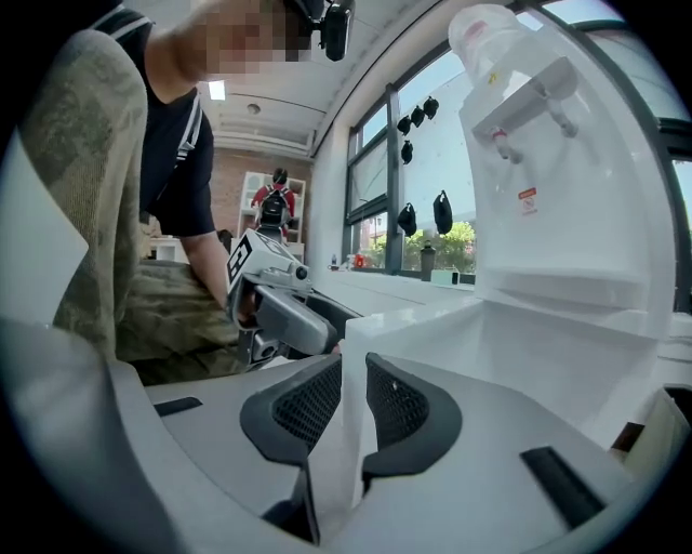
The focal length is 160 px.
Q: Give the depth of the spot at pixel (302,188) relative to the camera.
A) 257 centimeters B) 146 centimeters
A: A
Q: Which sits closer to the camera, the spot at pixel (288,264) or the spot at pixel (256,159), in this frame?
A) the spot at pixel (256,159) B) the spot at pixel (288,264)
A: B
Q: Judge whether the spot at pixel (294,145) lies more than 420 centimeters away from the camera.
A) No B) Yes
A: A
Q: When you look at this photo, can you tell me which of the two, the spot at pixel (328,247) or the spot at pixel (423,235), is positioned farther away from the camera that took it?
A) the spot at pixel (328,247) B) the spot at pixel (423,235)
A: A
